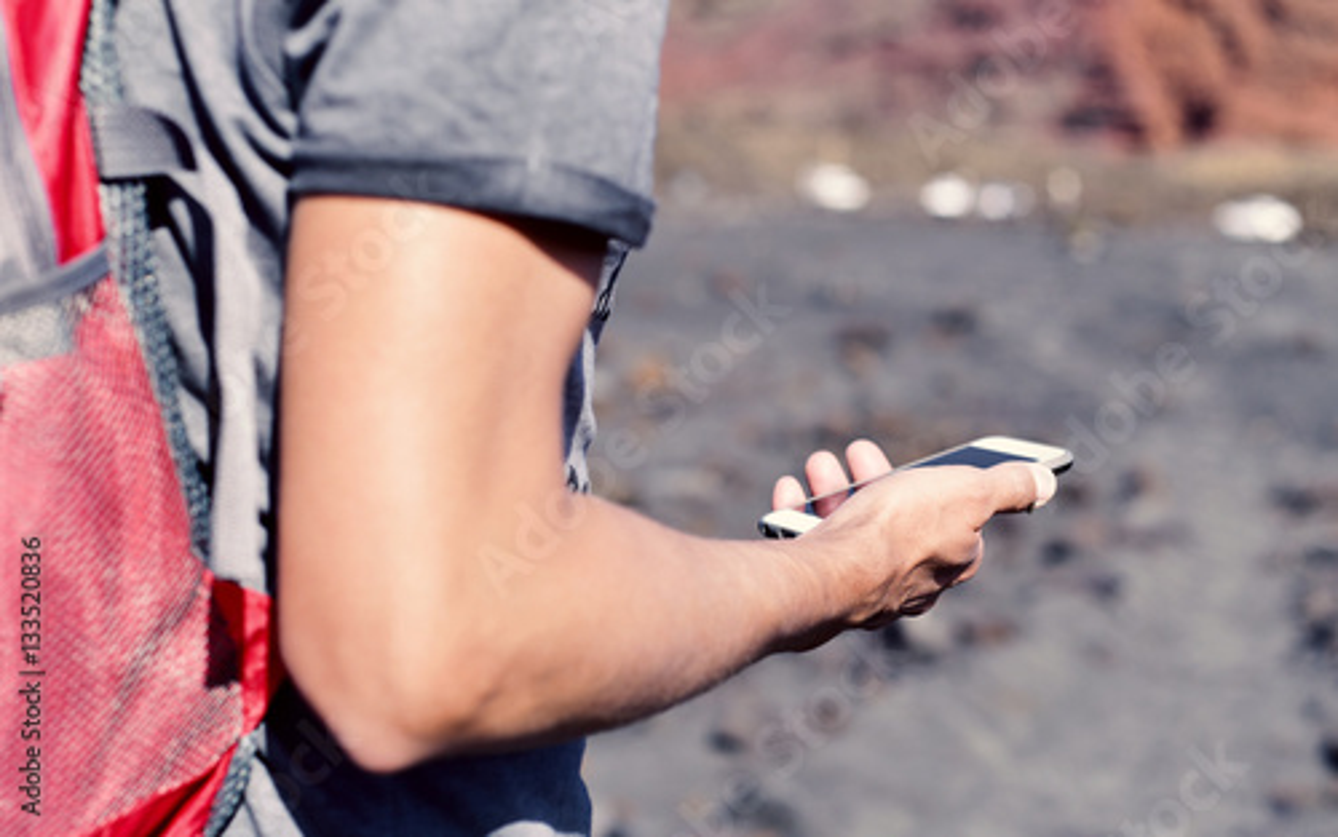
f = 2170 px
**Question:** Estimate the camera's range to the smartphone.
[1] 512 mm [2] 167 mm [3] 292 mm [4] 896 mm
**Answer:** 4

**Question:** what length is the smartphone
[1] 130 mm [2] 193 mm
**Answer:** 1

